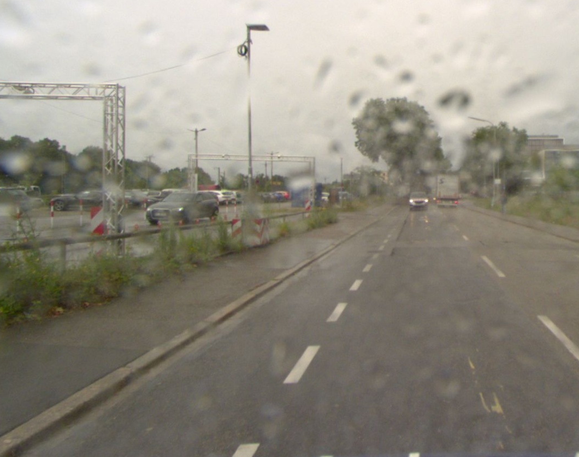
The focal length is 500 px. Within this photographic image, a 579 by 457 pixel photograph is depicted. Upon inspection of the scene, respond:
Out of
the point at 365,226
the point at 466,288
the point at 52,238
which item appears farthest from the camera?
the point at 365,226

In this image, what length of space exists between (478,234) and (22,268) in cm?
1295

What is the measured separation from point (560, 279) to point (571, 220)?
15689 mm

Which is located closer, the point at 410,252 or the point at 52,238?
the point at 410,252

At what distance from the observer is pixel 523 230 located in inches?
686

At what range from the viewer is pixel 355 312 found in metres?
7.20

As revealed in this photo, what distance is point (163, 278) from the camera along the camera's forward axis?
29.6 ft

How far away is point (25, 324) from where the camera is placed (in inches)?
276

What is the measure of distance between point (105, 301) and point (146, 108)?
200 inches

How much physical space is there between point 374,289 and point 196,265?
430 centimetres

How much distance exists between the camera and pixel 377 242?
16831 millimetres

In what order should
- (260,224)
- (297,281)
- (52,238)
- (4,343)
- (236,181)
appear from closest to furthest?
(4,343) → (297,281) → (260,224) → (52,238) → (236,181)

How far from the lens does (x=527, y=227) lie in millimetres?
18824

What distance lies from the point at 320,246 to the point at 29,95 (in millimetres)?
8357

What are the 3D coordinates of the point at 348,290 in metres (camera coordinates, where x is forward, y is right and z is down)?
(8.85, 1.13, 1.10)

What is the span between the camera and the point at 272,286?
31.4 feet

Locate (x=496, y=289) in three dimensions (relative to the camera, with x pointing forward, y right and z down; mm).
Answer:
(7461, 3341, 990)

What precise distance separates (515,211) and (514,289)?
991 inches

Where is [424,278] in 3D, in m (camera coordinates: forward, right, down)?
(8.82, 2.53, 0.92)

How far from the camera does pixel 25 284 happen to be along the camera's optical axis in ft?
23.2

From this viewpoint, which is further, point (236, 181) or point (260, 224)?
point (236, 181)

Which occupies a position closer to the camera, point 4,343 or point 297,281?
point 4,343

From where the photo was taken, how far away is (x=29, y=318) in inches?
274
